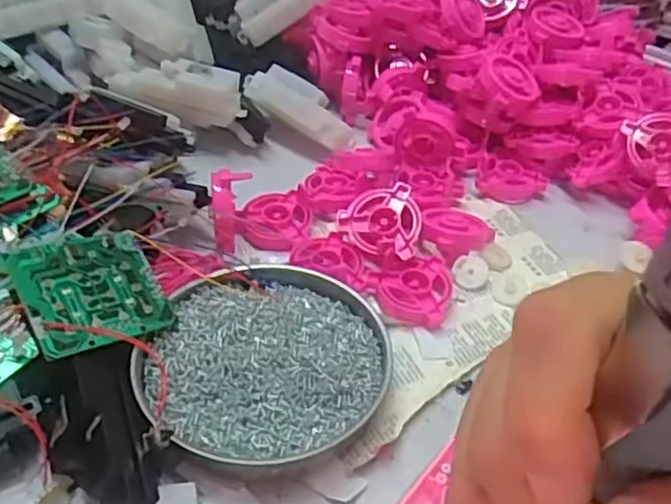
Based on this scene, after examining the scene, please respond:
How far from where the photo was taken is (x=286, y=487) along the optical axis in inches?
13.71

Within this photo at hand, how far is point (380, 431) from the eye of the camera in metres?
0.370

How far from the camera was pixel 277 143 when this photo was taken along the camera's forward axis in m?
0.574

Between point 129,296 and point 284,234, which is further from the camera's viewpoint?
point 284,234

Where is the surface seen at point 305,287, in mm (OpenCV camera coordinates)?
(-19, 22, 432)

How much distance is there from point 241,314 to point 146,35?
27.5 cm

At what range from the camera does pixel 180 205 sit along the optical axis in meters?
0.455

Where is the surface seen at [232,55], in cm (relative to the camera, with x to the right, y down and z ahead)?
(-9.0, -17.1, 60.8)

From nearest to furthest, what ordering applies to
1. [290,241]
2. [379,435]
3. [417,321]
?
[379,435] < [417,321] < [290,241]

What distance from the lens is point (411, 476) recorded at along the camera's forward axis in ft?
1.172

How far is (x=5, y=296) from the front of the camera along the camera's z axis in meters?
0.374

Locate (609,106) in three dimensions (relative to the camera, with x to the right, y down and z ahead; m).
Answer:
(0.211, -0.112, 0.532)

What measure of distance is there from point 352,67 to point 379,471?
1.116ft

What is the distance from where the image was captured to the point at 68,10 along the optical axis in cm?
60.2

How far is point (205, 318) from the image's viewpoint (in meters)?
0.396

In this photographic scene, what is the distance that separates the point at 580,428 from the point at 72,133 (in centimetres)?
39.9

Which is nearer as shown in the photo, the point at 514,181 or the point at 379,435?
the point at 379,435

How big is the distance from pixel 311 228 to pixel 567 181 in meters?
0.213

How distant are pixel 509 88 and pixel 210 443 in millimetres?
338

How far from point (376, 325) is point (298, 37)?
32.0cm

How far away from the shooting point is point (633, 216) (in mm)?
498

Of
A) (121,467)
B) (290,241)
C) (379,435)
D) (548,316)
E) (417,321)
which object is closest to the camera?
(548,316)

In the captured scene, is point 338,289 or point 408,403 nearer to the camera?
point 408,403
